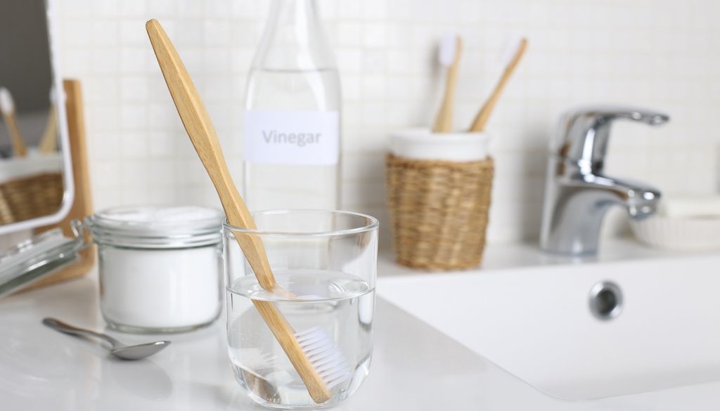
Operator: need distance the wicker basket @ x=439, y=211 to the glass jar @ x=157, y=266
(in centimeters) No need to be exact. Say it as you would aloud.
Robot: Twenty-seven centimetres.
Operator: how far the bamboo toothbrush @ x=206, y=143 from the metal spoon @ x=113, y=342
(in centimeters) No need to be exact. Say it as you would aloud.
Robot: Sixteen centimetres.
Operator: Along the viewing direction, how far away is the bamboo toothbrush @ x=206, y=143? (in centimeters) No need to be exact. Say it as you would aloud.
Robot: Sixty centimetres.
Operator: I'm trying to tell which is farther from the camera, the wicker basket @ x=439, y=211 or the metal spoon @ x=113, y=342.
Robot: The wicker basket.
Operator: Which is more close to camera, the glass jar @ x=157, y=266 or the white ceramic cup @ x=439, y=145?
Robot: The glass jar.
